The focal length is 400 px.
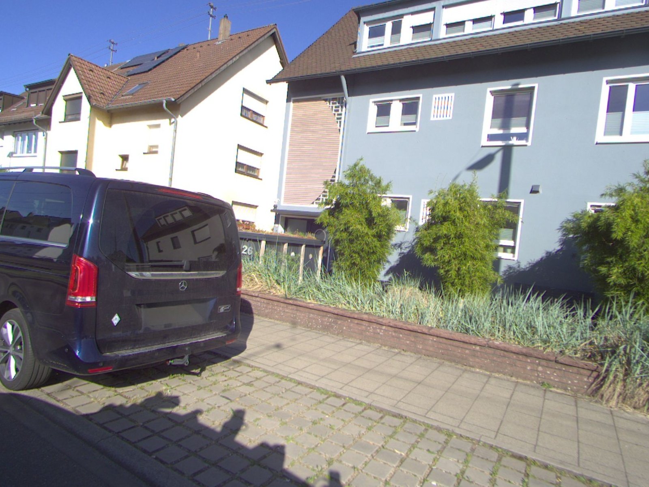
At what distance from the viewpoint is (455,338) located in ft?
17.1

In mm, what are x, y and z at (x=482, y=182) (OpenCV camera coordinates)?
(4279, -1599, 10847)

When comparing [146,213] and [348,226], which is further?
[348,226]

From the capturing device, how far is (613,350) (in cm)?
459

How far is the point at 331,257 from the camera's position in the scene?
43.0ft

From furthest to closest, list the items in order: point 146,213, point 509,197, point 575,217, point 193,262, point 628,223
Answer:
point 509,197 > point 575,217 > point 628,223 > point 193,262 > point 146,213

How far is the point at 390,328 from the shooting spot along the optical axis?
5679 mm

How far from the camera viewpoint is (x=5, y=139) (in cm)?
2722

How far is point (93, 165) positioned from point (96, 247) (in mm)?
19409

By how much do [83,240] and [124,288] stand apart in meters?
0.45

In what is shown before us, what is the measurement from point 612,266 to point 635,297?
63 centimetres

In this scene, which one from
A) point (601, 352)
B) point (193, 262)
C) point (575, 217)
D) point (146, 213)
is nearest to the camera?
point (146, 213)

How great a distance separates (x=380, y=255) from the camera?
402 inches

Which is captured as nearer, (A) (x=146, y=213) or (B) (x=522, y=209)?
(A) (x=146, y=213)

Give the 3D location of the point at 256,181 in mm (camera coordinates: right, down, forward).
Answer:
(-3660, -3222, 21713)

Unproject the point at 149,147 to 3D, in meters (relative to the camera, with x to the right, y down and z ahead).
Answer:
(-8.09, -4.29, 18.68)

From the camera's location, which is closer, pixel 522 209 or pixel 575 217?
pixel 575 217

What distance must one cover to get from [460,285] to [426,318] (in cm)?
336

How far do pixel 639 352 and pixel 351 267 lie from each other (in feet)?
22.0

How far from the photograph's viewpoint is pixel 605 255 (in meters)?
7.76

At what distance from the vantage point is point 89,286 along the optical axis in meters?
3.03

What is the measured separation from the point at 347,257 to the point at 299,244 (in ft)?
4.22

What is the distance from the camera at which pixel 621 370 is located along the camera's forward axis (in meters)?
4.23
